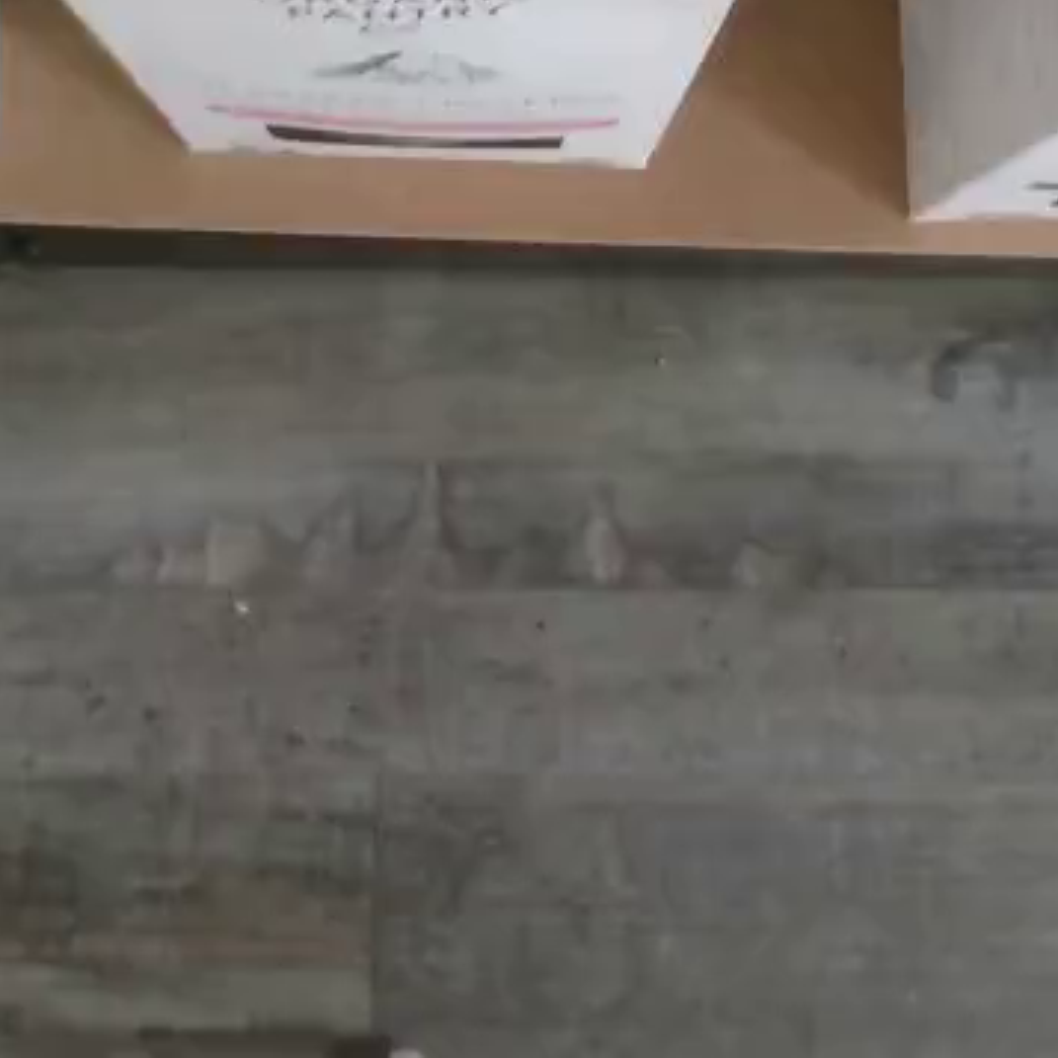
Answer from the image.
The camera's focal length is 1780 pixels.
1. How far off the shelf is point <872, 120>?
0 centimeters
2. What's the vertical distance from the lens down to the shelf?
47 centimeters
